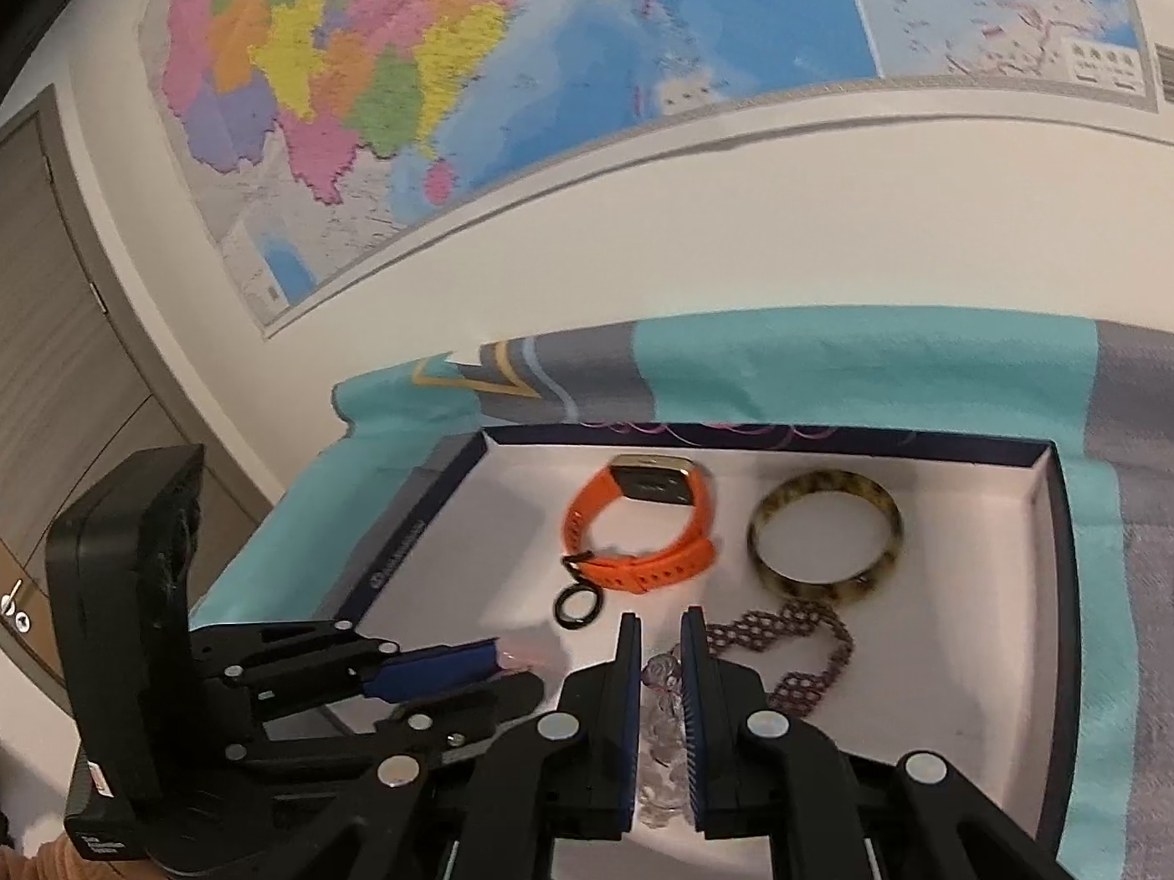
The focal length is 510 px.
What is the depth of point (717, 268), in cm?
25.3
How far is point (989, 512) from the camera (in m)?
0.170
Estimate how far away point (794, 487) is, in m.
0.208
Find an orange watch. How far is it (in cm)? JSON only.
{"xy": [664, 479], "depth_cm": 22.2}
